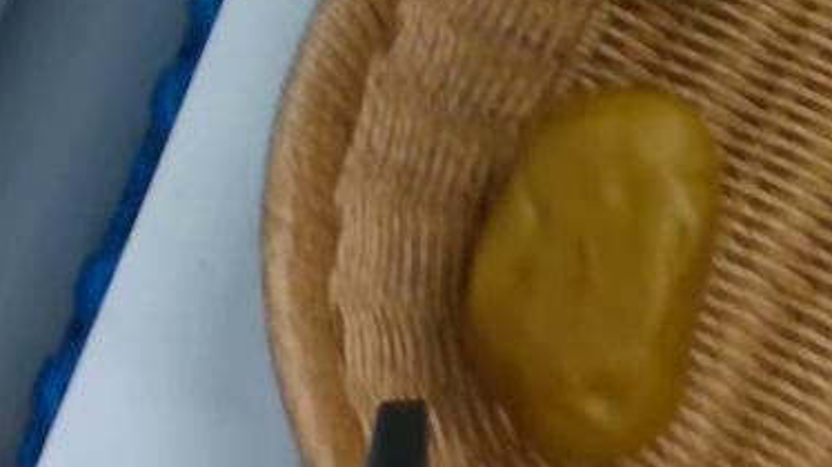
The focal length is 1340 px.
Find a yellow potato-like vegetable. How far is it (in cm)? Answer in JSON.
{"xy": [595, 274], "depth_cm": 31.9}
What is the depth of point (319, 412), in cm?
32.0
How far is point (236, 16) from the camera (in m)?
0.425
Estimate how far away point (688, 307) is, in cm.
32.5
